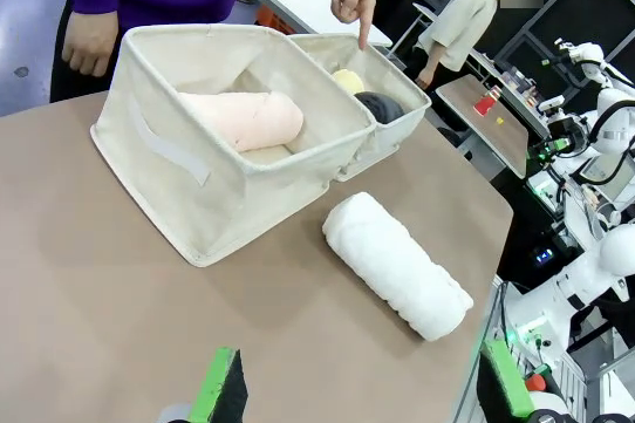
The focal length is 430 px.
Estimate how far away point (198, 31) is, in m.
0.433
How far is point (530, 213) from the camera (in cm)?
205.1
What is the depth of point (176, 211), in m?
0.396
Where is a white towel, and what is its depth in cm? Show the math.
Position in the image: (364, 236)
Edge pixels: (336, 206), (456, 326)
Size in pixels = √((456 - 336)² + (326 - 206)²) = 170 px
True size ≈ 20.8 cm
Depth = focal length · true size / size in pixels = 430 · 20.8 / 170 = 52.6 cm
